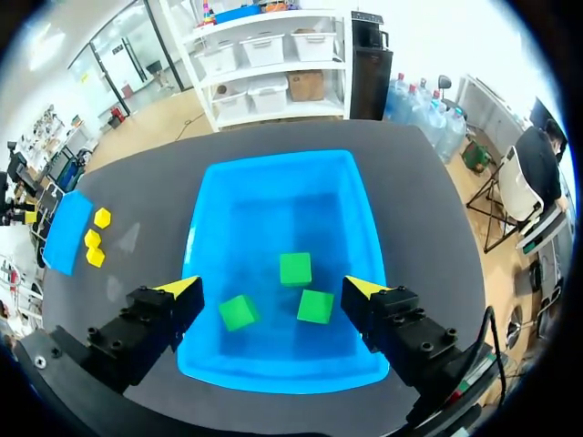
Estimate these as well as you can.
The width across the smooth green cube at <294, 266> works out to 3.0 cm.
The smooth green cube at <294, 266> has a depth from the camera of 17.9 cm.
